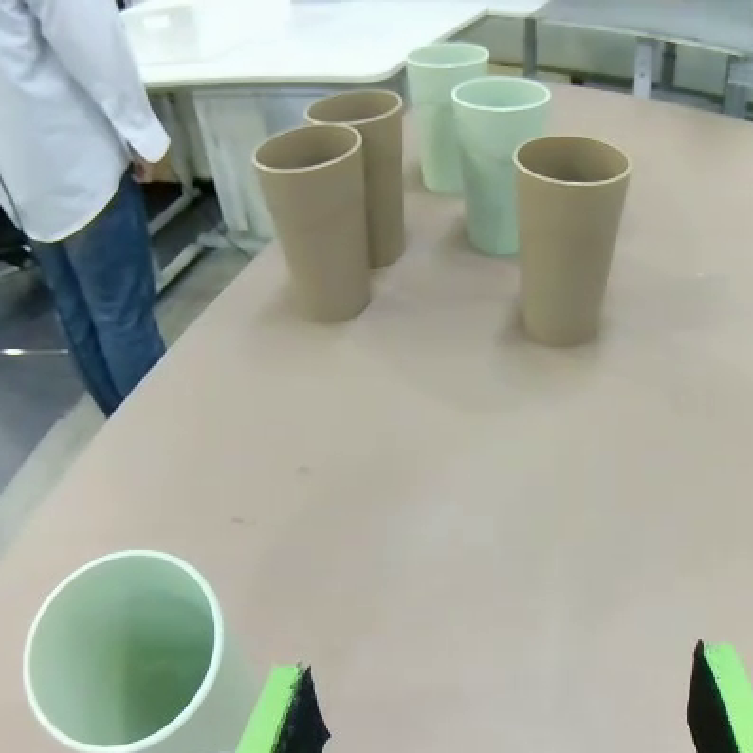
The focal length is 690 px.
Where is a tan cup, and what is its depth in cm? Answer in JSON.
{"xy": [566, 274], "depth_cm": 50.5}
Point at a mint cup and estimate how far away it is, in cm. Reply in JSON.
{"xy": [501, 112], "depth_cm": 52.7}
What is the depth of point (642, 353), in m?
0.559
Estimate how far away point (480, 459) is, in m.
0.494
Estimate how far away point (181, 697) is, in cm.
33.0
